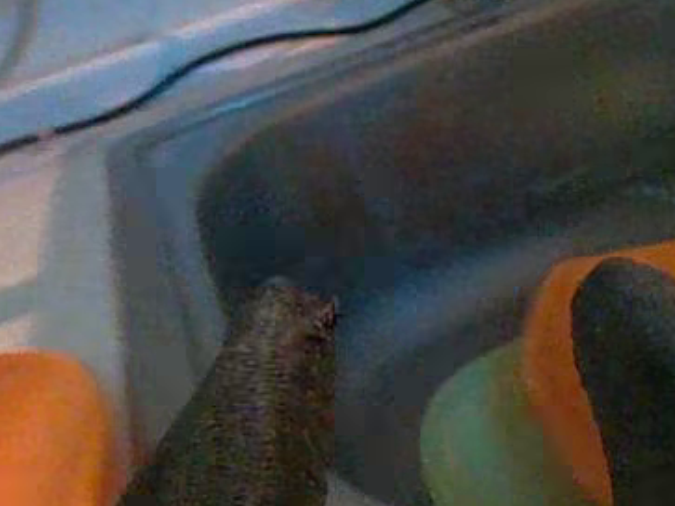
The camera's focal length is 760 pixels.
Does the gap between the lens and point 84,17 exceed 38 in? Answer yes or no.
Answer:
no
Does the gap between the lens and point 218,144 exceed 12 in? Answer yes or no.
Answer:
yes
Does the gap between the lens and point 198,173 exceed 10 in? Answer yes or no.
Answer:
yes
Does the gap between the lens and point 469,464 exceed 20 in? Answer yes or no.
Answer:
no
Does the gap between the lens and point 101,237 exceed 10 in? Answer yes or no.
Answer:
yes
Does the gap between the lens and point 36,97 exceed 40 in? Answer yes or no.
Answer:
no
